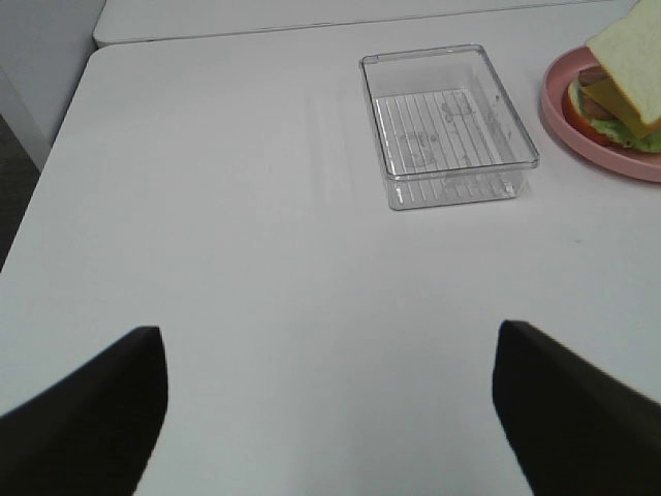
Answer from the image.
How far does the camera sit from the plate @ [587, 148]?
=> 49.2 centimetres
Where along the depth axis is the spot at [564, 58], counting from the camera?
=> 57.0 centimetres
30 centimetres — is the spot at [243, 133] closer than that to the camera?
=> no
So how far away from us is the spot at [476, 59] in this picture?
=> 55.0 centimetres
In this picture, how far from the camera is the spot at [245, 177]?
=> 51.3 centimetres
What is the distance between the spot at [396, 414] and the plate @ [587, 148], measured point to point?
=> 31.9 centimetres
